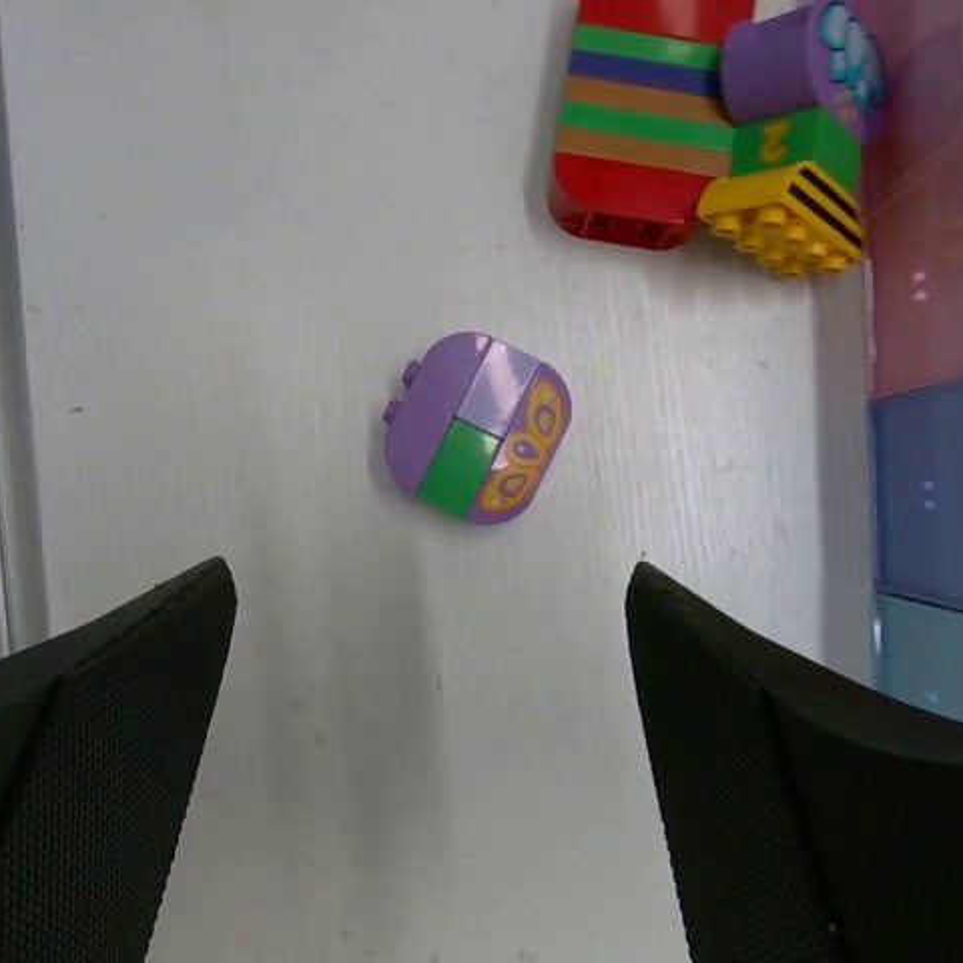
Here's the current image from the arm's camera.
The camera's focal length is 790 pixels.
If the camera had to face away from the yellow lego located at (791,219), which way would it rotate, left or right? Return JSON.
Answer:
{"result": "left"}
After rotating the picture a whole turn, is the yellow lego located at (791,219) on the left or right of the green brick located at (462,462)? Return JSON.
Answer:
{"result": "right"}
Measuring in pixels up from the bottom edge of the photo, is the yellow lego located at (791,219) at a greater height than the purple lego chunk located at (440,380)? Return JSON.
Answer:
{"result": "yes"}
